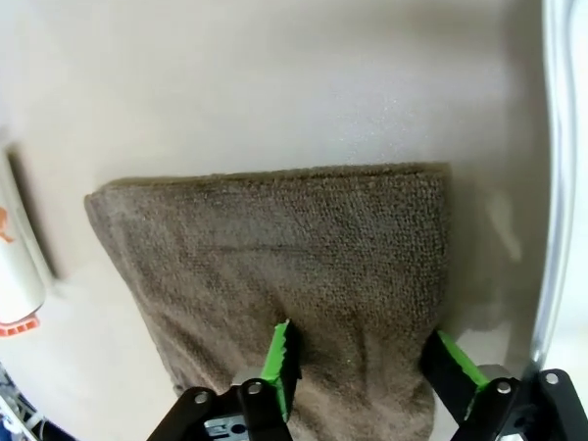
From the lens, the surface at <485, 378> is about 0.093 meters away.
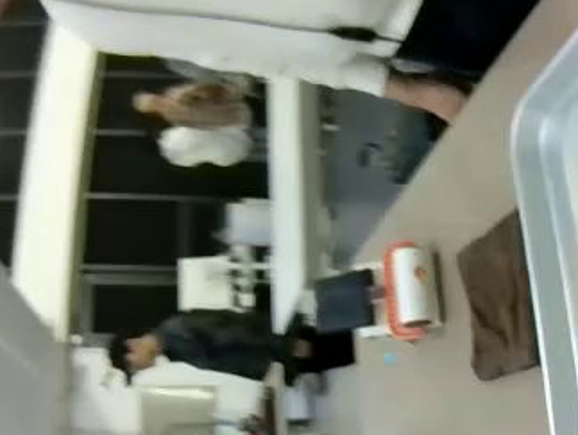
From the lens, the surface at <441, 251> is about 0.850 meters away.
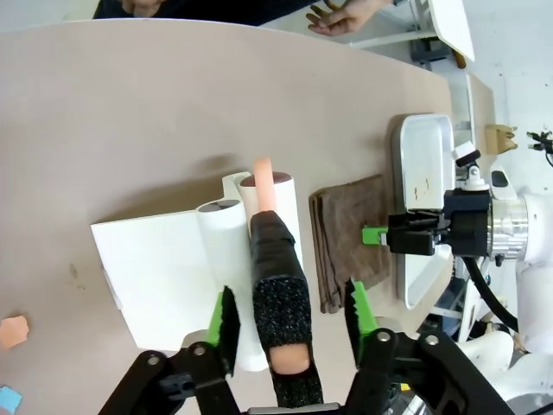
From the lens, the surface at <391, 192> is about 0.490 meters away.
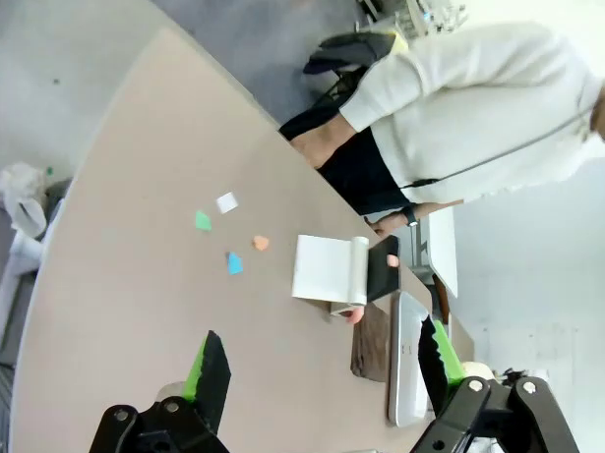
From the lens, the surface at <518, 295> is about 3.615 meters away.
